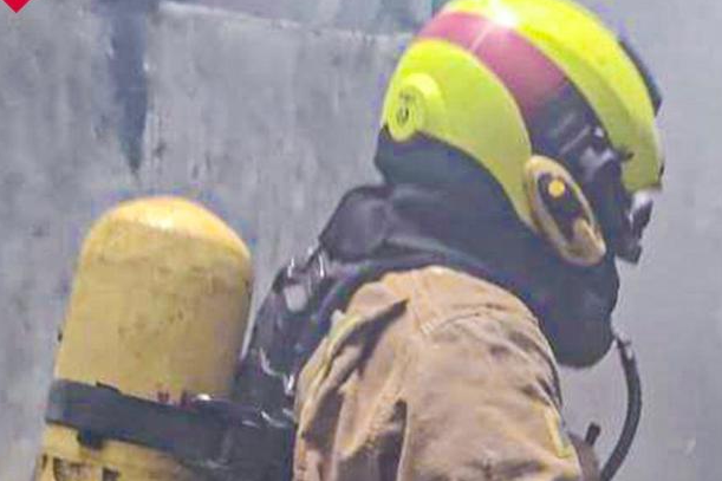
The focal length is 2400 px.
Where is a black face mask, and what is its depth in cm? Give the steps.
Pixel: (581, 316)
Edges: (564, 364), (607, 257)
Size in the image = √((607 - 564)² + (364 - 257)²) = 115 px
Actual size ≈ 11.5 cm
Depth = focal length · actual size / size in the image = 2400 · 11.5 / 115 = 240.0 cm
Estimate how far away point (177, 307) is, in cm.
226.2
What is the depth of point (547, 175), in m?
2.315
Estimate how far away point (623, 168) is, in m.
2.372
